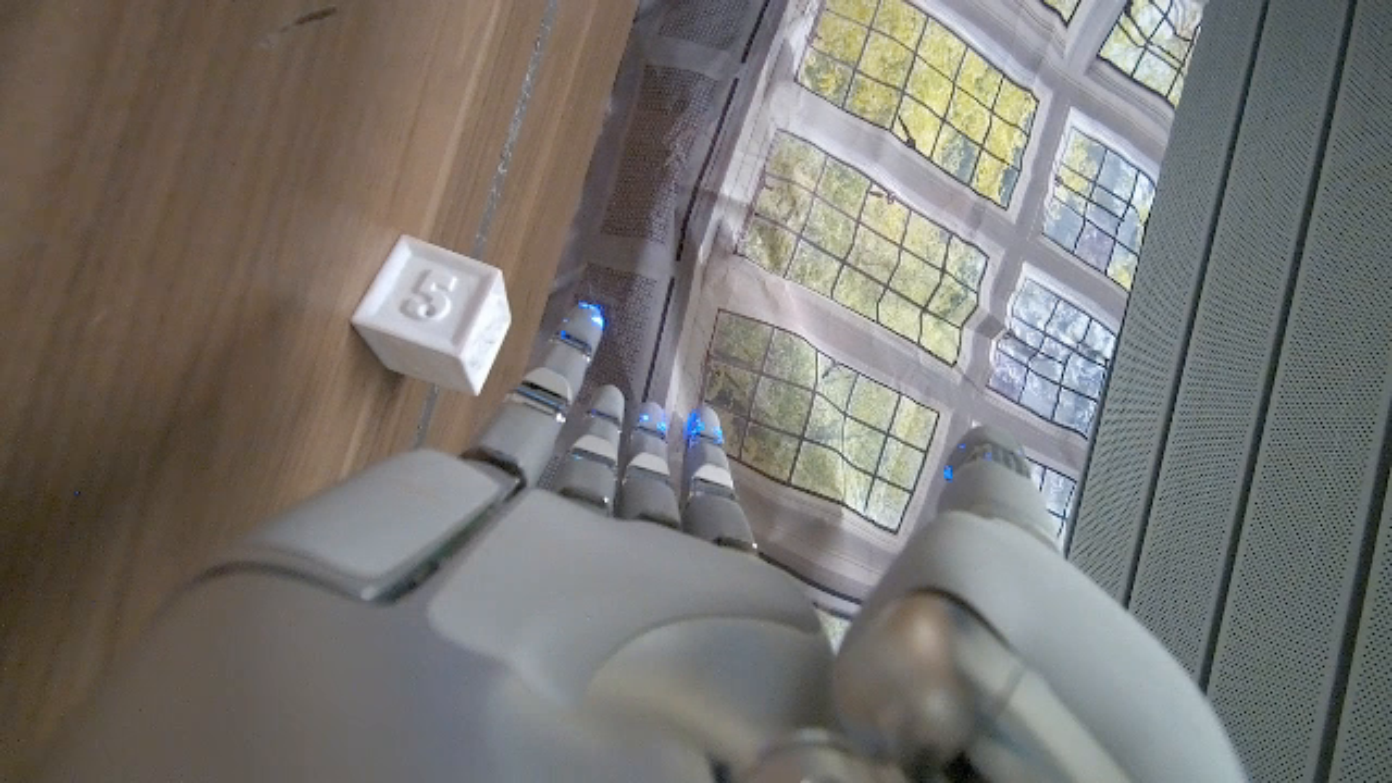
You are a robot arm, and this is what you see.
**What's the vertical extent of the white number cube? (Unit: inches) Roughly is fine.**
2 inches.

